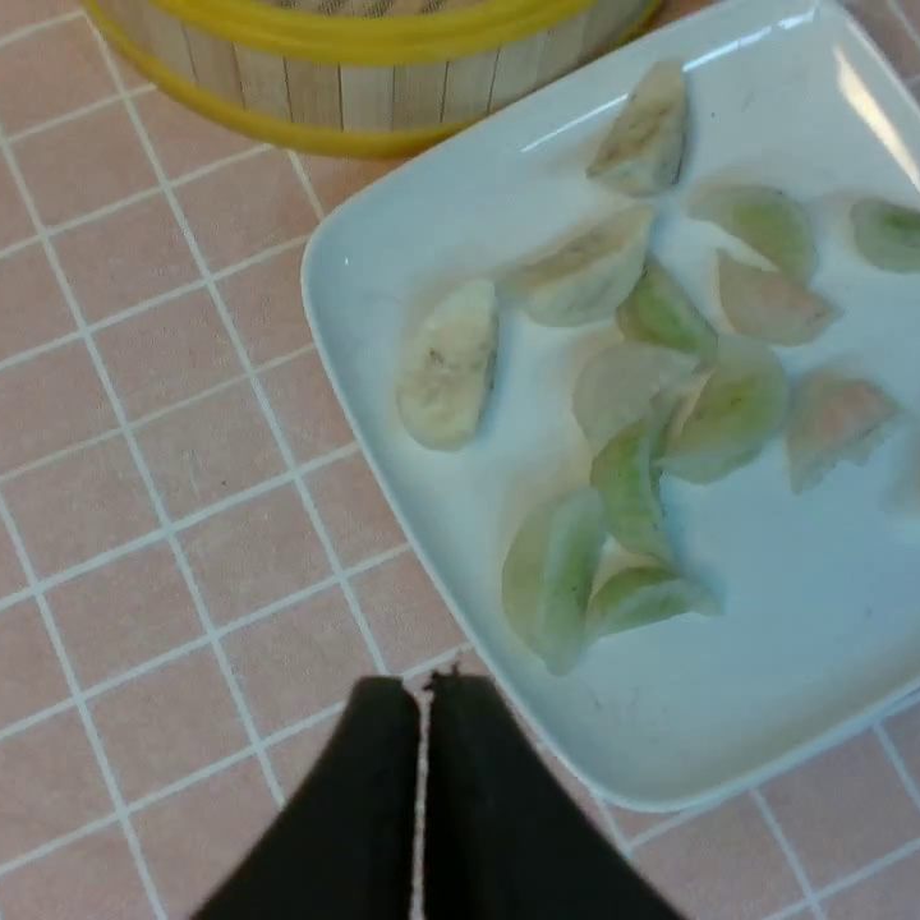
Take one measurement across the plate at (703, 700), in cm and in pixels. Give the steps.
Actual size ~ 24.2 cm
Edges: (520, 101), (912, 688)
Size in the image = sqrt((912 - 520)**2 + (688 - 101)**2) = 706 px
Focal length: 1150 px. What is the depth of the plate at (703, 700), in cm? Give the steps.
Depth = focal length * actual size / size in the image = 1150 * 24.2 / 706 = 39.4 cm
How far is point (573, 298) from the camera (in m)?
0.394
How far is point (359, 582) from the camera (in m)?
0.395
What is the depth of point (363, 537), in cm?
39.9
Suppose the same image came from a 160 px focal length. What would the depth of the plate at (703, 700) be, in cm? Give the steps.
Depth = focal length * actual size / size in the image = 160 * 24.2 / 706 = 5.5 cm
